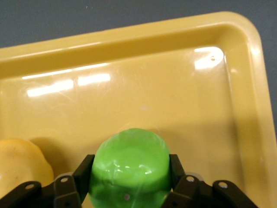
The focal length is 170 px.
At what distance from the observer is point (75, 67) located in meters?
0.19

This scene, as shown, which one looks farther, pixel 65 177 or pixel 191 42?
pixel 191 42

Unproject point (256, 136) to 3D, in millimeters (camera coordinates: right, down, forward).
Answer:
(123, 33, 173)

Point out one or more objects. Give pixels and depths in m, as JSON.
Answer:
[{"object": "apple", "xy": [129, 167], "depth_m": 0.121}]

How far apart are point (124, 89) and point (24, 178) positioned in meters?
0.13

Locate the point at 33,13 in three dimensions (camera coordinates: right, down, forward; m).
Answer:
(-0.127, -0.108, 0.197)

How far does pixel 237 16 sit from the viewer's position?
0.545 ft

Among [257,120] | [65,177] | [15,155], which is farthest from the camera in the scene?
[257,120]

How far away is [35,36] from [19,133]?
4.58 inches

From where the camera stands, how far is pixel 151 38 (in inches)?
6.58

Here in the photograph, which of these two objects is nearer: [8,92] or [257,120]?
[257,120]

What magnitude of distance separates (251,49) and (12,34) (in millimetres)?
267

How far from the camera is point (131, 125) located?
193 millimetres

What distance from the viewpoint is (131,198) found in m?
0.12

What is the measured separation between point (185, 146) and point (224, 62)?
0.11 m

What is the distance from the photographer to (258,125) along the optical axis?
170 millimetres

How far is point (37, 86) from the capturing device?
0.639 ft

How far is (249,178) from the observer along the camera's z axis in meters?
0.18
